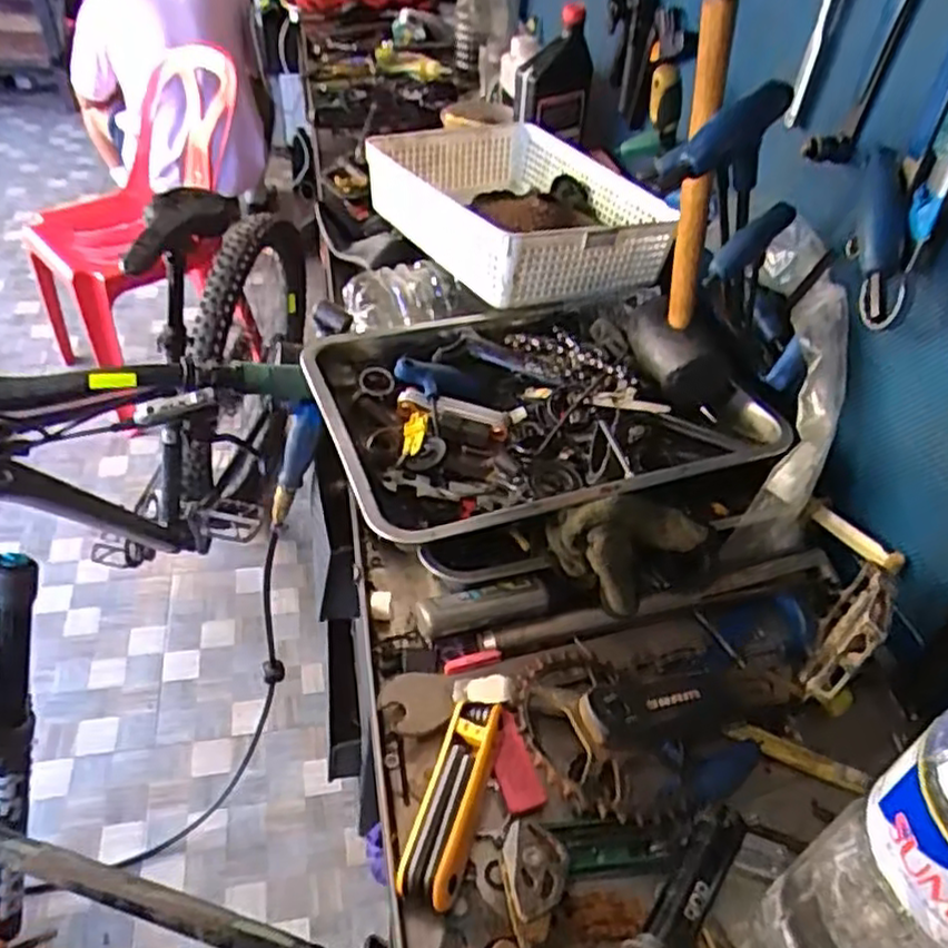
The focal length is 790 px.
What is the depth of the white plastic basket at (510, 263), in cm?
93.3
